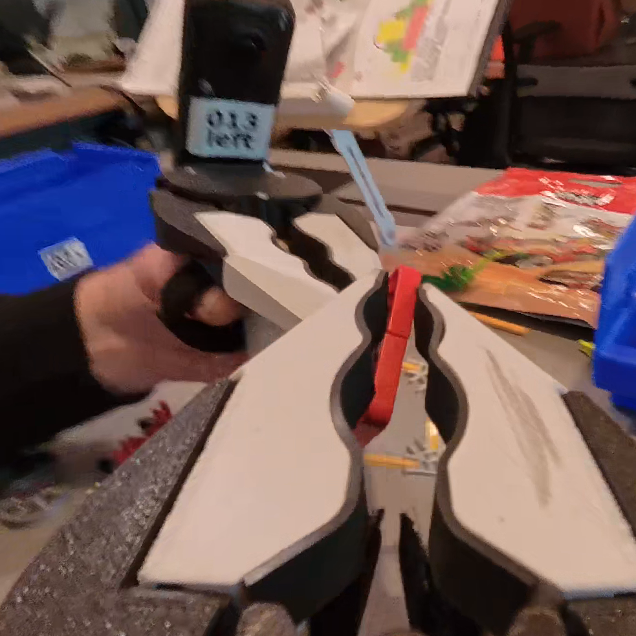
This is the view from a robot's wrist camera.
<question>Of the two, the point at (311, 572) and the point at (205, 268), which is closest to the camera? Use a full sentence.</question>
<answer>Between the point at (311, 572) and the point at (205, 268), the lens is nearest to the point at (311, 572).</answer>
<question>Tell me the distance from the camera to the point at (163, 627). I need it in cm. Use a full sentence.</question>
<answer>In camera coordinates, the point at (163, 627) has a depth of 6.1 cm.</answer>
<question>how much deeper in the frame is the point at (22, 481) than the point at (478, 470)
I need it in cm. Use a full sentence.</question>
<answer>The range offset of the point at (22, 481) beyond the point at (478, 470) is 29.2 cm.</answer>
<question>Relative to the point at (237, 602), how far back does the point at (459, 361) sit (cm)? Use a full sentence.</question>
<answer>The point at (459, 361) is farther from the camera than the point at (237, 602) by 3.5 cm.</answer>
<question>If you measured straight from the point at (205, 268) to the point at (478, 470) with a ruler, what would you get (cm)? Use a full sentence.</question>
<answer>A straight line from the point at (205, 268) to the point at (478, 470) would be 15.2 cm long.</answer>
